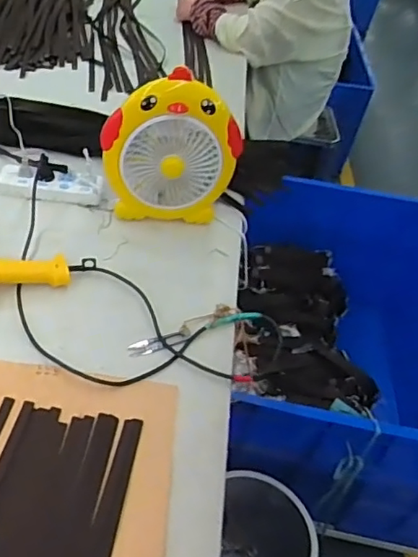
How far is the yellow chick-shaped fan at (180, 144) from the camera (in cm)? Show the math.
Opposite edges: (178, 65), (178, 220)
Actual size ≈ 28.3 cm
Size in the image = 220 - 65 = 155 px
Focal length ≈ 570 px
Depth = focal length × actual size / size in the image = 570 × 28.3 / 155 = 104.1 cm
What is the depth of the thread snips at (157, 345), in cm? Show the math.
Opposite edges: (128, 353), (188, 335)
Actual size ≈ 9.6 cm
Size in the image = √((188 - 128)² + (353 - 335)²) = 63 px
Depth = focal length × actual size / size in the image = 570 × 9.6 / 63 = 86.9 cm
